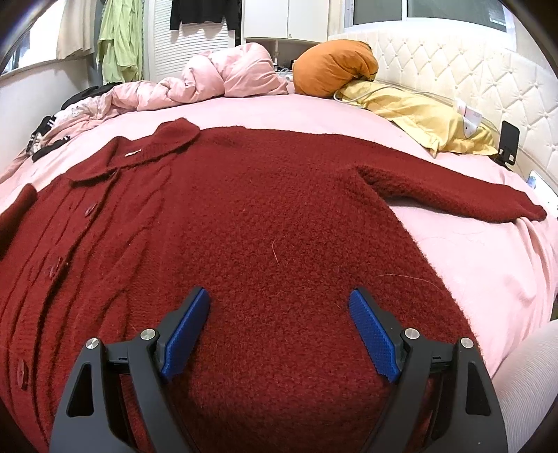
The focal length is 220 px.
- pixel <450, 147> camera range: 347mm
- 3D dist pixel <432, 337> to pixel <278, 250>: 103mm
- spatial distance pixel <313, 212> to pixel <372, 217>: 43mm
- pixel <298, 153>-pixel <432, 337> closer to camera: Pixel <432, 337>
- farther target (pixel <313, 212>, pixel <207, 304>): Pixel <313, 212>
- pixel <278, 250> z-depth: 130mm
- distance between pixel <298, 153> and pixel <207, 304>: 185mm
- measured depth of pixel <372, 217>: 141mm
